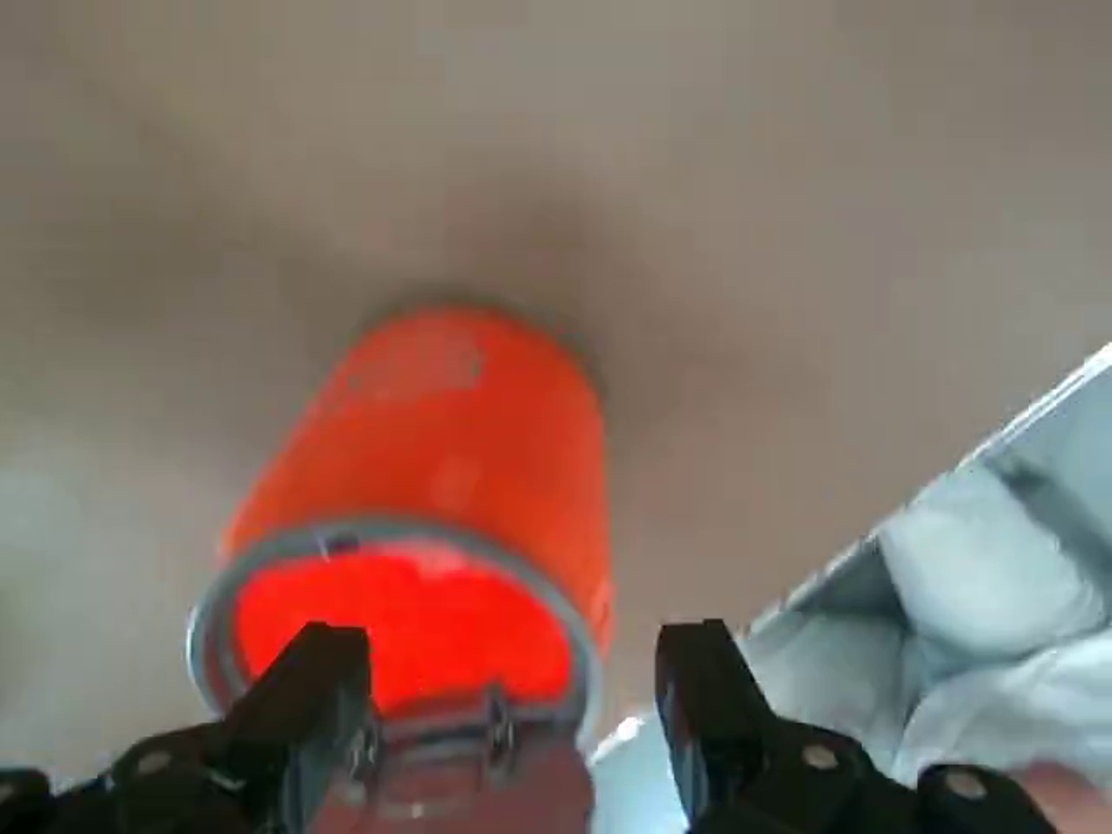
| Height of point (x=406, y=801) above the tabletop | 225 millimetres |
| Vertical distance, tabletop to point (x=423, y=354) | 83 millimetres |
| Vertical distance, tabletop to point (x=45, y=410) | 0 millimetres |
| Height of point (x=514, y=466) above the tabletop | 160 millimetres |
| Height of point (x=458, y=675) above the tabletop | 173 millimetres |
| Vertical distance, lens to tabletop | 387 millimetres |
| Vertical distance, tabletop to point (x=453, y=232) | 0 millimetres |
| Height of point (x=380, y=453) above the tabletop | 168 millimetres |
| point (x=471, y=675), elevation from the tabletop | 174 millimetres |
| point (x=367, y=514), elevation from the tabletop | 198 millimetres |
